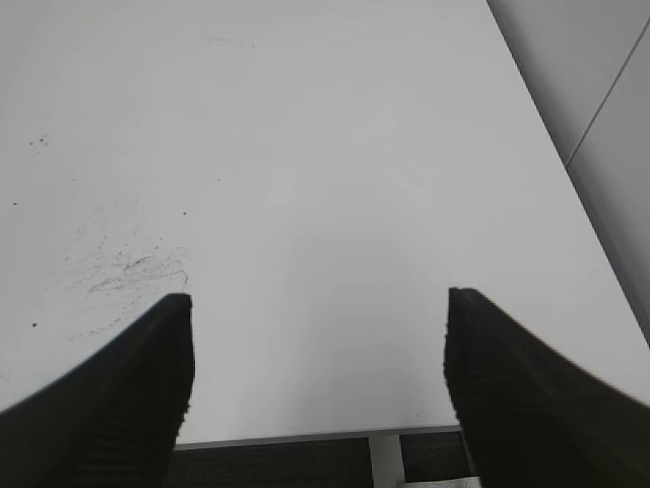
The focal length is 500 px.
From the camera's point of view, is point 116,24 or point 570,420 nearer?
point 570,420

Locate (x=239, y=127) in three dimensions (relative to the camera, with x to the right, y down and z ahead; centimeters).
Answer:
(-8.7, -9.5, 48.9)

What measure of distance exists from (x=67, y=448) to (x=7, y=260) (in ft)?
1.323

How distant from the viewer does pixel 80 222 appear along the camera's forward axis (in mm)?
423

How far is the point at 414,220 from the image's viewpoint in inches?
16.77

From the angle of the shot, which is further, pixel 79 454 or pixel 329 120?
pixel 329 120

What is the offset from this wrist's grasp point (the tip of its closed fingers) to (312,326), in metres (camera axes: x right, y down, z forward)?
(-0.010, 0.050, 0.248)

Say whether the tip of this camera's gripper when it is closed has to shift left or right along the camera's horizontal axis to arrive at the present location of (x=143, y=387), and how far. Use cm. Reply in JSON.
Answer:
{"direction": "left", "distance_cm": 3.2}

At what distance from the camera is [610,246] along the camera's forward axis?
1.445 ft

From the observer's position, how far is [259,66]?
544mm

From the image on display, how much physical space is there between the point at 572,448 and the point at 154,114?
0.499m

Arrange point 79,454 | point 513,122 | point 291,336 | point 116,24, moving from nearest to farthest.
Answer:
point 79,454 < point 291,336 < point 513,122 < point 116,24

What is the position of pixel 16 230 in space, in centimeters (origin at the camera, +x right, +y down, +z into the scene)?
(-25.8, 0.4, 41.8)

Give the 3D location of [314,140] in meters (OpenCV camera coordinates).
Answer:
(-0.013, -0.081, 0.480)

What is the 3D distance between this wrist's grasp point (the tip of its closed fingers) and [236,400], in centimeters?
24.4

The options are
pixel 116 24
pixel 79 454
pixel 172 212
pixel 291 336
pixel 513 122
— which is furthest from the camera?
pixel 116 24

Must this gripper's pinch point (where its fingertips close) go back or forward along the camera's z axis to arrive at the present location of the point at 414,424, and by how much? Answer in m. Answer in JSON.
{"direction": "forward", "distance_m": 0.210}

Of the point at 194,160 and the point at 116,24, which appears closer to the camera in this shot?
the point at 194,160

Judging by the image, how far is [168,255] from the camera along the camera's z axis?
0.404m

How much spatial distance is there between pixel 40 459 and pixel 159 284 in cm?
34.3

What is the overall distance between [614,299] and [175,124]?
1.360 ft

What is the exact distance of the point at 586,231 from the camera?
1.377 ft

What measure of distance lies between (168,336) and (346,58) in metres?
0.501

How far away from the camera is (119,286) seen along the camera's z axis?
38.8 centimetres

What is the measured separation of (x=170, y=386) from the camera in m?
0.103

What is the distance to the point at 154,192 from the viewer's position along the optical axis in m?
0.442

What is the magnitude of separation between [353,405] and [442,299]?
0.105 m
